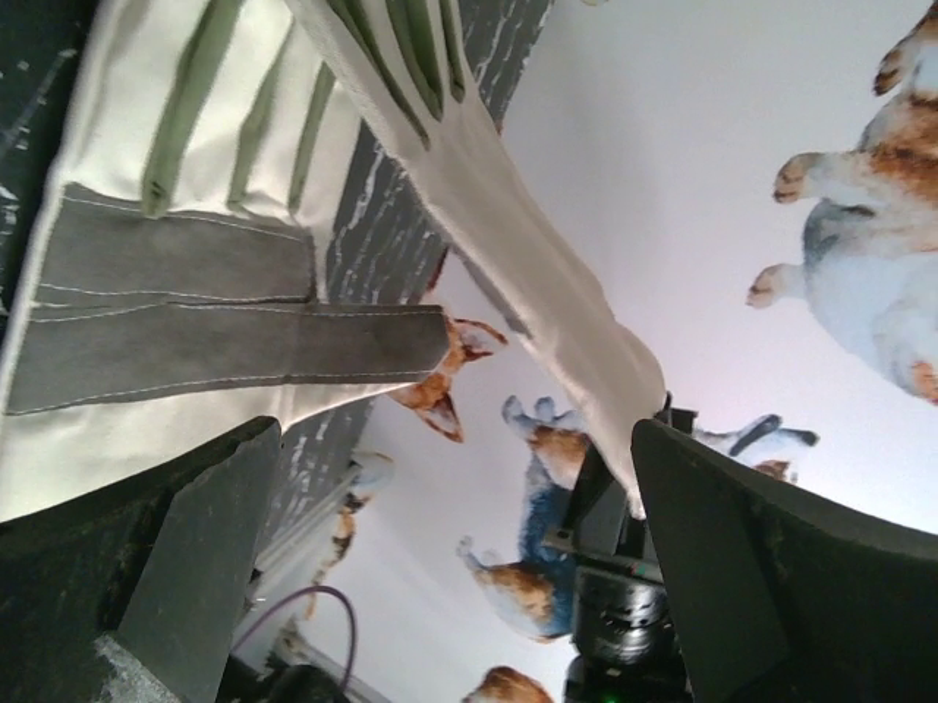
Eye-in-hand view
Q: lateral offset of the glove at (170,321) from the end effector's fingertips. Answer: I'd say 4.3 inches left.
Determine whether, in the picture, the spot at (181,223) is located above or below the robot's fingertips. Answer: The spot at (181,223) appears above the robot's fingertips in the picture.
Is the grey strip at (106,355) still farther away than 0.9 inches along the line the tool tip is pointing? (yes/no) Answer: yes
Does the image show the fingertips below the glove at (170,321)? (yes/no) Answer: Yes.
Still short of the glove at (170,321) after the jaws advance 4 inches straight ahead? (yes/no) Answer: no
